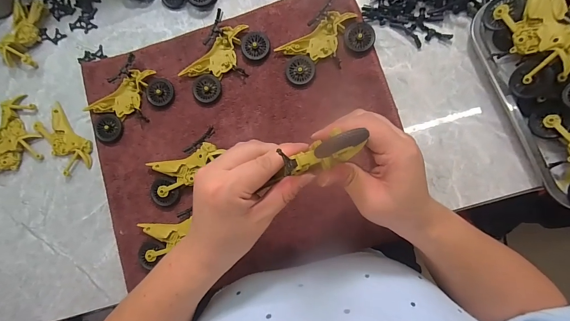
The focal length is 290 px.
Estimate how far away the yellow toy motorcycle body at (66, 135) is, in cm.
40.5
